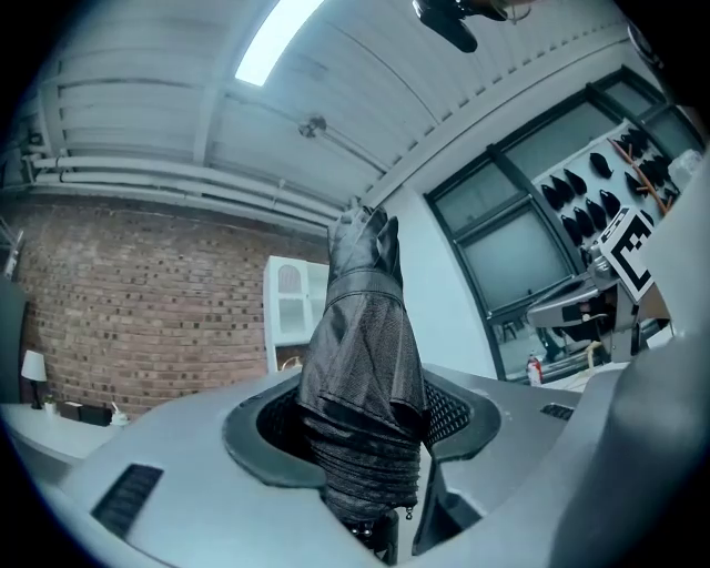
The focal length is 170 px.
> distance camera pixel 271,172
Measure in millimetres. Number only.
1367
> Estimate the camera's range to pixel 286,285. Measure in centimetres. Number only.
114.3
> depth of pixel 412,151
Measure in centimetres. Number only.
144.3
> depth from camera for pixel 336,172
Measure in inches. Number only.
62.1
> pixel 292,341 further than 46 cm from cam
yes
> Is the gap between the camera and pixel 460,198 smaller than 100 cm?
no
